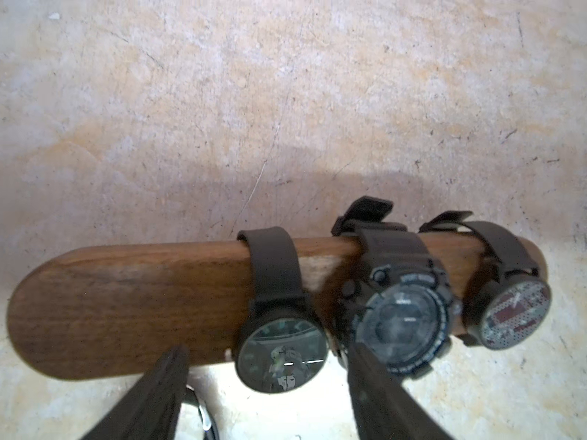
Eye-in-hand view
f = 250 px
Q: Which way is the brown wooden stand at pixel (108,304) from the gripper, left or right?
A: left
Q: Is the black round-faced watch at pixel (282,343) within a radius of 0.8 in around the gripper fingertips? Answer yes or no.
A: yes
